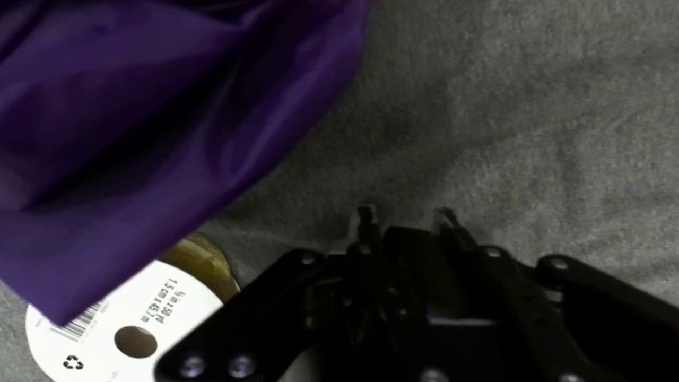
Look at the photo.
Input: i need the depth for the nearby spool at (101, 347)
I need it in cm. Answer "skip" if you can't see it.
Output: 19.4 centimeters
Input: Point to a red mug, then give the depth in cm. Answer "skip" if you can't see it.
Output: skip
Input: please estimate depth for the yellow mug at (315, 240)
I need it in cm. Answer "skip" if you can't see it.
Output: skip
